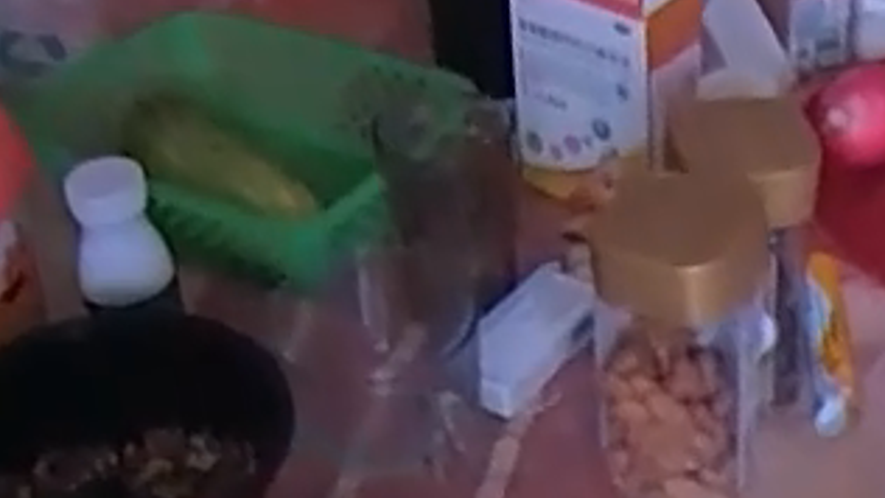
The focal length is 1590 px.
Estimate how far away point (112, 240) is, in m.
0.800
